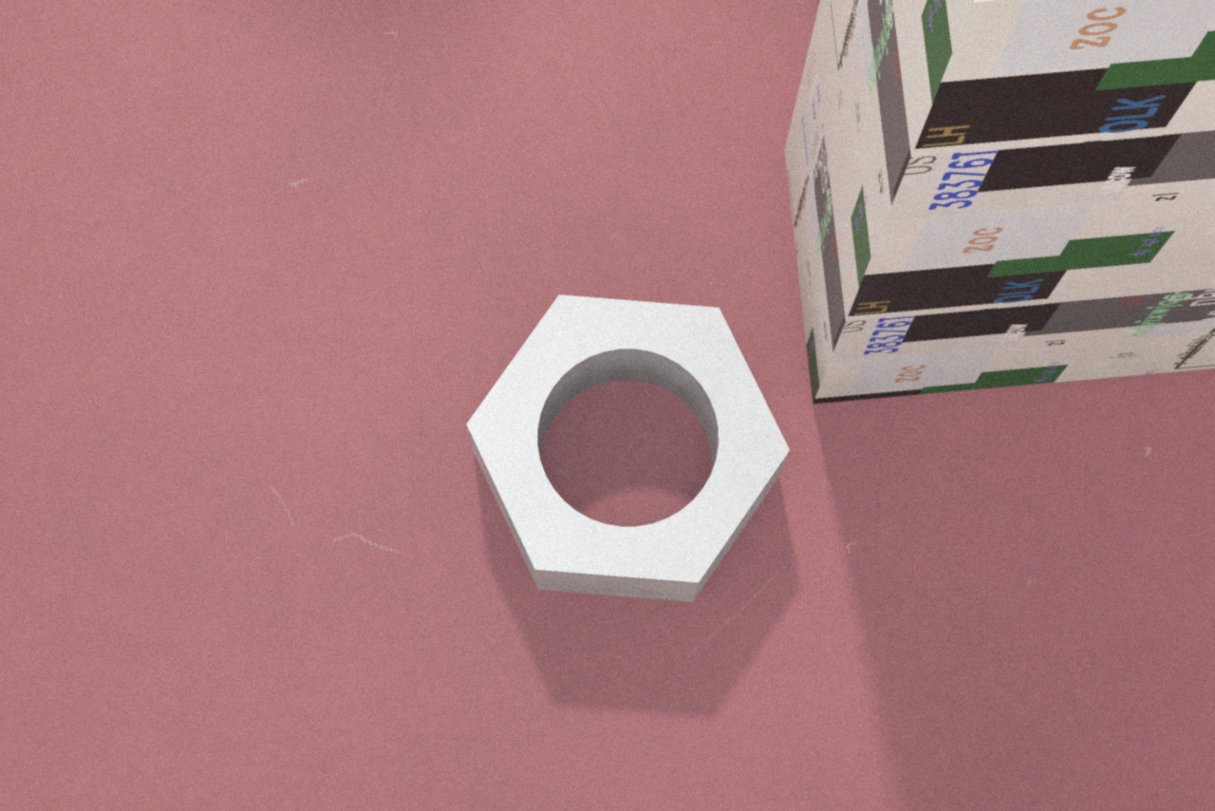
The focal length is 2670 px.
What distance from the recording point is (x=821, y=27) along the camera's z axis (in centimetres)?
33.4

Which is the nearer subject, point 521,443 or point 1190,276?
point 1190,276

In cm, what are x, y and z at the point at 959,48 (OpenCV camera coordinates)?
(3.1, -3.2, 23.6)

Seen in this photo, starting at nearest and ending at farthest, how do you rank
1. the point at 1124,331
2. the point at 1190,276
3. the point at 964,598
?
the point at 1190,276, the point at 1124,331, the point at 964,598

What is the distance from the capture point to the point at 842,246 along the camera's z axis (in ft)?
1.093

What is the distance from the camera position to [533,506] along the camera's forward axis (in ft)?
1.193

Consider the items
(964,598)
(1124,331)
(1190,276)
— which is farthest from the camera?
(964,598)

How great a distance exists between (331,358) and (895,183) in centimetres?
13.0

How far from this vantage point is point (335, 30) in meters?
0.399

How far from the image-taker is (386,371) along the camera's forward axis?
1.274 ft

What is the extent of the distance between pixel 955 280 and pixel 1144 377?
78mm

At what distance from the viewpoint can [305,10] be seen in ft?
1.311

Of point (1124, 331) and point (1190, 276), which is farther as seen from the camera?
point (1124, 331)

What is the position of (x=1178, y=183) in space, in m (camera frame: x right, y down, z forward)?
(0.062, -0.024, 0.287)

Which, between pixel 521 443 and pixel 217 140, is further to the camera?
pixel 217 140

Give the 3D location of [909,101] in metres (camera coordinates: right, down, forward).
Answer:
(0.030, -0.030, 0.265)

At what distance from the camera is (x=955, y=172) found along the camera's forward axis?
275 millimetres

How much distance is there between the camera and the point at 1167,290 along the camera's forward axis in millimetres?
336

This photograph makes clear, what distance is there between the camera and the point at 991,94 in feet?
0.821

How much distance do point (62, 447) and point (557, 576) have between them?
3.01 inches

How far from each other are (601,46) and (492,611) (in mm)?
86

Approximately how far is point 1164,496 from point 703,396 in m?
0.070

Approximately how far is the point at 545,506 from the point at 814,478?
0.044 meters
